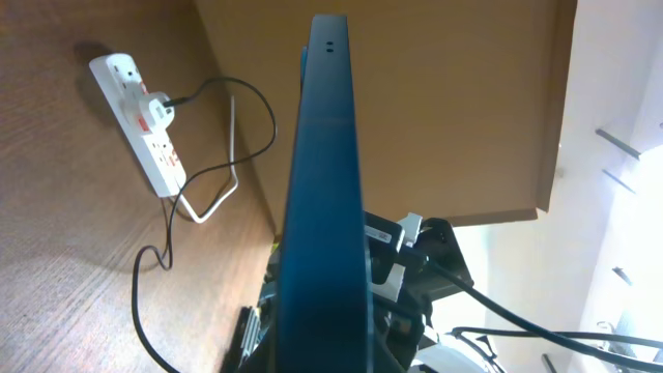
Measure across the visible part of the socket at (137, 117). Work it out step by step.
Physical span ~ 20.8 cm
Endpoints: (107, 56), (176, 194)
Span in the image = sqrt((176 - 107)**2 + (194 - 56)**2) = 154 px
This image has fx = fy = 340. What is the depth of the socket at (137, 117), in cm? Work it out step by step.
Depth = focal length * physical span / span in the image = 340 * 20.8 / 154 = 45.9 cm
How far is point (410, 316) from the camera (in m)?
0.247
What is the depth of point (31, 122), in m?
0.335
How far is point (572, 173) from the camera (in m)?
2.668
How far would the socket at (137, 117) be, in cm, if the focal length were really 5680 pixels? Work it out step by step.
Depth = focal length * physical span / span in the image = 5680 * 20.8 / 154 = 767.2 cm
